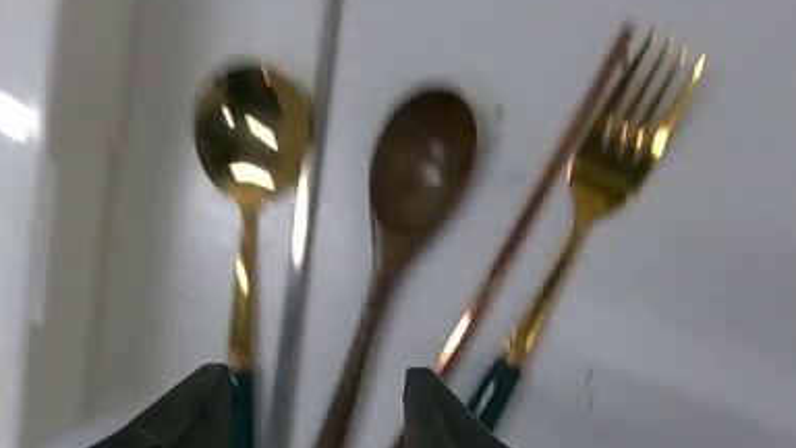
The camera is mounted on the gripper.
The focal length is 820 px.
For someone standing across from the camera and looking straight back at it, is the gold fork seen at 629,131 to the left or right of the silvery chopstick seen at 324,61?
left
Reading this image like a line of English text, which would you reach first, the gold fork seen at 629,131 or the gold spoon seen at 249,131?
the gold spoon
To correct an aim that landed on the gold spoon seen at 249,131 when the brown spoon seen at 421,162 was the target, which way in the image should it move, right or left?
right
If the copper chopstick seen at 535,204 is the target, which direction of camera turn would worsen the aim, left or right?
left
